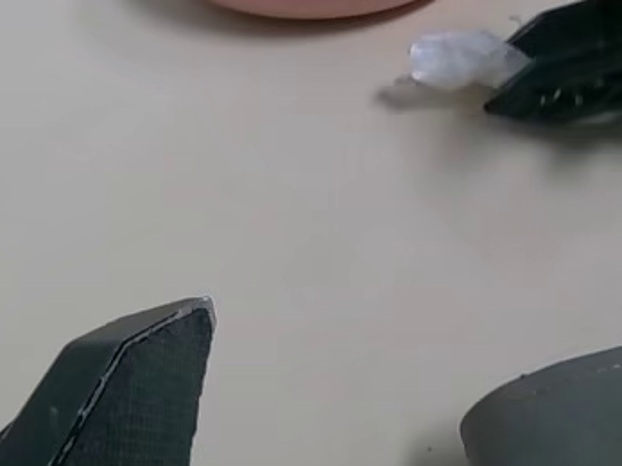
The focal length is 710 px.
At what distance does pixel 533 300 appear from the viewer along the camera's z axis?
8.57 inches

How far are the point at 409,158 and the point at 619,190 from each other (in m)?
0.080

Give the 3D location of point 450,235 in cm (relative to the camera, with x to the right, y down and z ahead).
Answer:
(4.9, 0.1, 24.4)

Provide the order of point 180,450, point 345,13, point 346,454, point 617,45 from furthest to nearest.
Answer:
1. point 345,13
2. point 617,45
3. point 346,454
4. point 180,450

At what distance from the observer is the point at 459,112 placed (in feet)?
0.970

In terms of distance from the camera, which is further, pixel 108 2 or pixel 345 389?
pixel 108 2

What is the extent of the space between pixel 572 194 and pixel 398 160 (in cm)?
6.8

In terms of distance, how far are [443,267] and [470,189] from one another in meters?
0.041

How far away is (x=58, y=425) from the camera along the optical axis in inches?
2.65

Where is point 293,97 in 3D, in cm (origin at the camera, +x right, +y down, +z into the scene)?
(-0.7, -6.0, 31.9)

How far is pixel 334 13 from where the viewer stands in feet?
1.163

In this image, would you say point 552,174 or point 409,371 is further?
point 552,174

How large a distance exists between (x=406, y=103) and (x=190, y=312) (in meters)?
0.225

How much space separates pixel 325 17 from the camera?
0.357 meters

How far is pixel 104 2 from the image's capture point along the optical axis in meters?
0.412

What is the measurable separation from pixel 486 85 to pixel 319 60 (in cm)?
8.5

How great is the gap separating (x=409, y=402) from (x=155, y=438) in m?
0.127

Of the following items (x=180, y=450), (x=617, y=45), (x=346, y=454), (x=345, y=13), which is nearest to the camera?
(x=180, y=450)

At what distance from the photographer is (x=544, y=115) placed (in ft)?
0.919

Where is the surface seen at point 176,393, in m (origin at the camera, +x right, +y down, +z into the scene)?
(-0.016, 0.020, 0.090)

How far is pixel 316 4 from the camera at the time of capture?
350 mm

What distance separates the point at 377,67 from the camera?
1.074 feet

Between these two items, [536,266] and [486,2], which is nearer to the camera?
[536,266]
